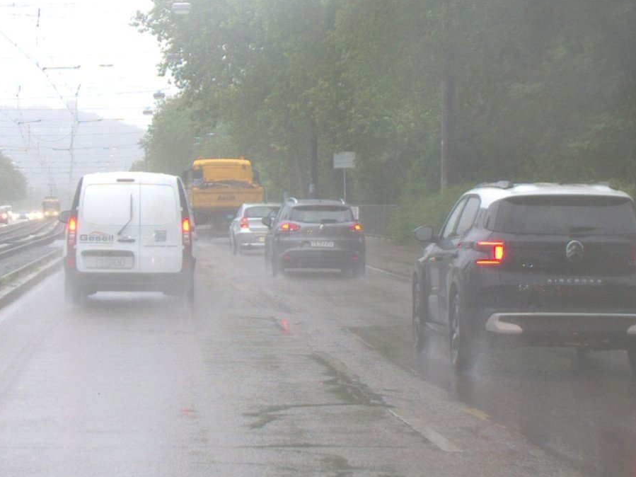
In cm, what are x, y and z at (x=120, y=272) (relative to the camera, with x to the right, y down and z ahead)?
(-254, 43, 3113)

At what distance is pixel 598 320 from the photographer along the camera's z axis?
19.7 metres

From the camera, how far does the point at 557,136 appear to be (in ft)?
193

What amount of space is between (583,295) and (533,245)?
1.84ft

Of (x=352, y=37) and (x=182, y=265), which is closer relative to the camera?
(x=182, y=265)

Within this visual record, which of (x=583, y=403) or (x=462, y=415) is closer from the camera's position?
(x=462, y=415)

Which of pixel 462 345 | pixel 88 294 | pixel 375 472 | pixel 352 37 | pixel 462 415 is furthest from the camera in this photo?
pixel 352 37

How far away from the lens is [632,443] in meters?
19.6

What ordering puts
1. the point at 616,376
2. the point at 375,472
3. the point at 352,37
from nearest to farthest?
the point at 375,472
the point at 616,376
the point at 352,37

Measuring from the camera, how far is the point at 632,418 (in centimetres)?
1966

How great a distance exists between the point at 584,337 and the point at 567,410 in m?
0.60

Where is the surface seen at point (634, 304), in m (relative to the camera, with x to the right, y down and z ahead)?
(2.53, 0.53, 19.59)

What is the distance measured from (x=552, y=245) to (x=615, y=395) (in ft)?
4.33

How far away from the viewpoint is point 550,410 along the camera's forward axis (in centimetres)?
1964

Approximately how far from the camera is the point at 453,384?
19488 mm

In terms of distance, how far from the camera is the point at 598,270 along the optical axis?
19.6 meters

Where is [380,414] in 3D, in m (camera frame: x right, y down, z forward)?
(0.41, 1.15, 16.02)

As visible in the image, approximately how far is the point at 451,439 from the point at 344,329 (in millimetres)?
11171

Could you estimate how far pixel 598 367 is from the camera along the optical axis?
19.5 metres

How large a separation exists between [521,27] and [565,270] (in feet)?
63.1

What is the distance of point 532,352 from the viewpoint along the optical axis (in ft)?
64.5

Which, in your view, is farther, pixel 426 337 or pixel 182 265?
pixel 182 265

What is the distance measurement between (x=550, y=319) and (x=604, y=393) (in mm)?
1604
